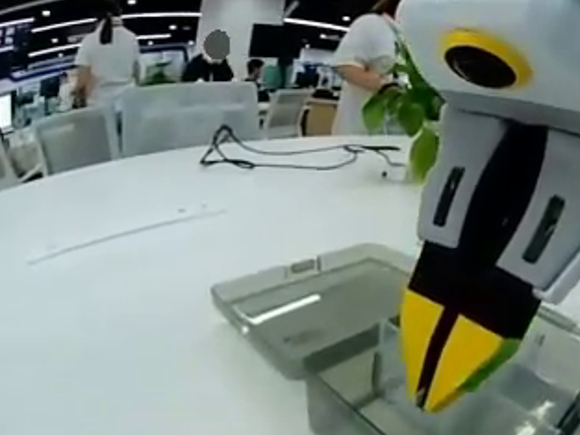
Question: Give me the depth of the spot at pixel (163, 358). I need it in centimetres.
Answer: approx. 25.0 centimetres

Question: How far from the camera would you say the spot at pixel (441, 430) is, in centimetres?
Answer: approx. 17.8 centimetres

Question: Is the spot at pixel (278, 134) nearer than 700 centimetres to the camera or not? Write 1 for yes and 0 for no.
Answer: 1

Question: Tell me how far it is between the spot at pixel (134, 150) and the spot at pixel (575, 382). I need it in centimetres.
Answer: approx. 113.7 centimetres

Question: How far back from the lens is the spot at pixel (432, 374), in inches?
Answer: approx. 5.5 inches

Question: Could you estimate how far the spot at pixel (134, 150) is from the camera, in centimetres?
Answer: approx. 107.1 centimetres

